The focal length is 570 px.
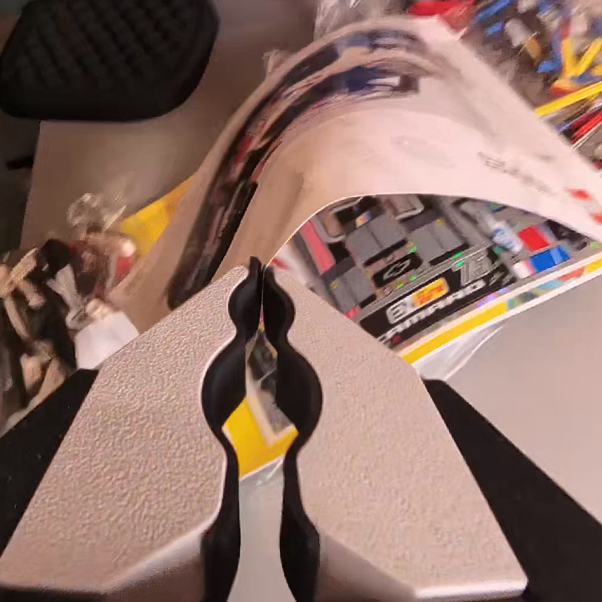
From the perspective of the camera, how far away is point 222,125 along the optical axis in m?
0.40

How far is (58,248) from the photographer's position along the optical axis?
13.09 inches

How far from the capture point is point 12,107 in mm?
434

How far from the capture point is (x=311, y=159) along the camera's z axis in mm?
234

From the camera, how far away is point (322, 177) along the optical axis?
0.22 m

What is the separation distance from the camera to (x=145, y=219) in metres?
0.36

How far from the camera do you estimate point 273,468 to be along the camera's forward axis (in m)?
0.29

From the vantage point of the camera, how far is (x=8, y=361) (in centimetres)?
34.5
